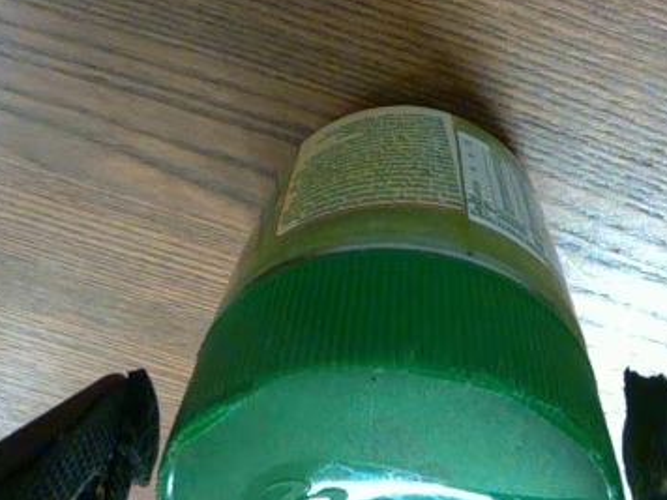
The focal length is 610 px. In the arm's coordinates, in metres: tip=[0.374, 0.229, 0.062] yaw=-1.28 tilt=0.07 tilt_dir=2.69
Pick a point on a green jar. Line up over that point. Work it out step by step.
Green jar: at (392, 411)
Where the gripper would land: (371, 413)
Error right in the image ≈ 0.004 m
Error up in the image ≈ 0.017 m
Image right, in the arm's axes = (cos(yaw), sin(yaw)) = (cos(-1.28), sin(-1.28)) = (0.287, -0.958)
Image up, in the arm's axes = (-sin(yaw), cos(yaw)) = (0.958, 0.287)
Move = error right × image right + error up × image up = 0.004 × (0.287, -0.958) + 0.017 × (0.958, 0.287) = (0.017, 0.001) m
Goal = tip + move = (0.374, 0.229) + (0.017, 0.001) = (0.391, 0.230) m
Distance to move = √(0.017² + 0.001²) = 0.017 m
Lined up before the move (within 0.02 m)? 0.017 < 0.02, so yes
